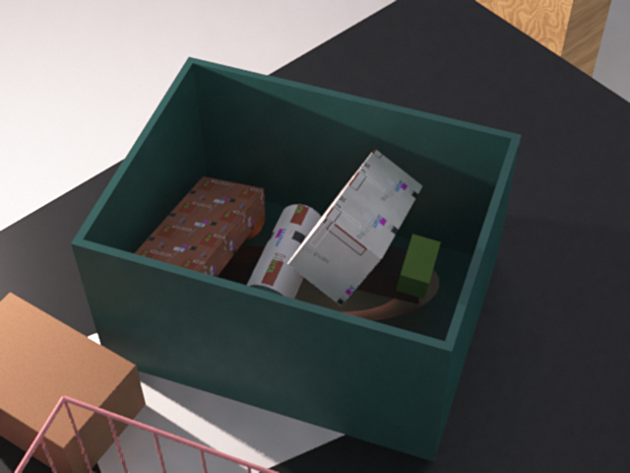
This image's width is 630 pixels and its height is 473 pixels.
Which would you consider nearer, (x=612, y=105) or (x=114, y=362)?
(x=114, y=362)

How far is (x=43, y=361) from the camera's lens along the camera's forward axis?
117.7 centimetres

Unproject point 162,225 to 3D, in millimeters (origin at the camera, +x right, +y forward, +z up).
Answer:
(-175, 1244, 13)

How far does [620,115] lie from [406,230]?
1.265 feet

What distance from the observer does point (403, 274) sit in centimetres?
115.0

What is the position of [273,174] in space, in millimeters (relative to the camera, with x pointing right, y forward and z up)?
(-53, 1380, 78)

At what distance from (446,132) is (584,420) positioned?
359 mm

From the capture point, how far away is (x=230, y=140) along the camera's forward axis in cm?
135.8

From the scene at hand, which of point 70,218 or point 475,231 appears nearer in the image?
point 475,231

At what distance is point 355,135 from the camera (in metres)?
1.27

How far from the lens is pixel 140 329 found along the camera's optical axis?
3.905ft

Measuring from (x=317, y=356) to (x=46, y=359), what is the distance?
0.30 m

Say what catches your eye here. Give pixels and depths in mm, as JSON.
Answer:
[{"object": "block", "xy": [418, 266], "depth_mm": 1158}]

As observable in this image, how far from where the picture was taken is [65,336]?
1197 millimetres

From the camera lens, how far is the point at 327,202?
4.544 ft

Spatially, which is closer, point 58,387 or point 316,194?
point 58,387

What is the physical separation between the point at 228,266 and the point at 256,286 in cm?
19.1

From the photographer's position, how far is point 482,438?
120.8 cm
